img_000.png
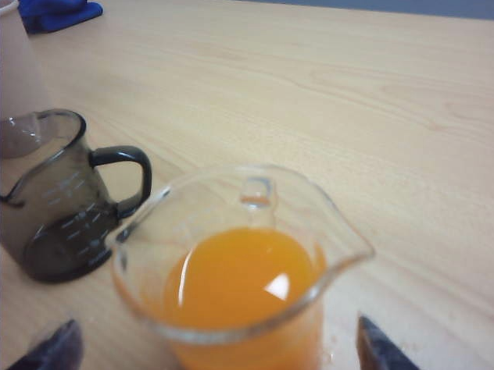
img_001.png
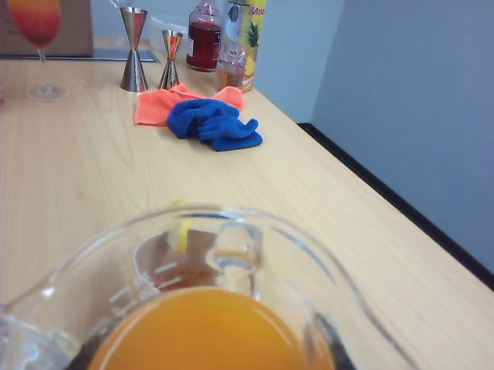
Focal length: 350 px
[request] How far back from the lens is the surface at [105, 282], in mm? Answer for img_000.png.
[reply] 165 mm
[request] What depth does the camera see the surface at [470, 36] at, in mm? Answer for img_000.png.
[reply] 336 mm
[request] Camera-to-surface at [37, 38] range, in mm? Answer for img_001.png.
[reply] 619 mm
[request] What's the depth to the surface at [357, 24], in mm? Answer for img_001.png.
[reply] 2042 mm
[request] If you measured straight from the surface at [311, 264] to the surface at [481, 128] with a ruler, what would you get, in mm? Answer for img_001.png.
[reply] 1382 mm
